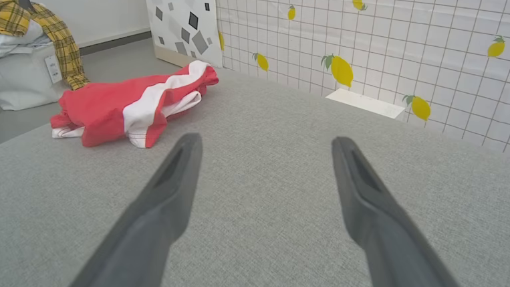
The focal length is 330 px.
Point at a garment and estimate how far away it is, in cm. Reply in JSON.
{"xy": [111, 110], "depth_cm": 39.5}
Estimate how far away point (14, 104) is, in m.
1.354
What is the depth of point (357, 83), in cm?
103.2
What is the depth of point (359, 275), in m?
0.251
